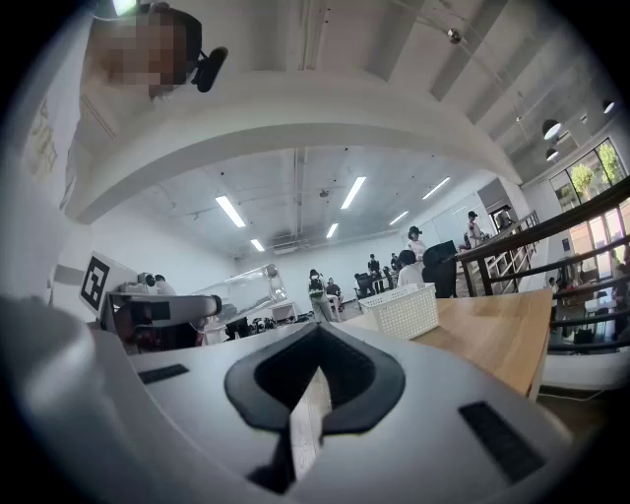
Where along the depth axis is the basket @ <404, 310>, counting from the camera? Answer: 0.58 m
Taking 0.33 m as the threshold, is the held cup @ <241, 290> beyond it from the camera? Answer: no
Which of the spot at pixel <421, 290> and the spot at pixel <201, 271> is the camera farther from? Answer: the spot at pixel <201, 271>
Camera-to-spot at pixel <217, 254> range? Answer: 4.44 m
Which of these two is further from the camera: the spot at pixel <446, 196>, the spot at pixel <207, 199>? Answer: the spot at pixel <446, 196>
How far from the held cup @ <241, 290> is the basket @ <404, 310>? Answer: 0.66 m
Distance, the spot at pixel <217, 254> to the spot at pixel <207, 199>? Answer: 2.30 m
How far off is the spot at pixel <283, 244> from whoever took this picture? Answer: 5.96 m
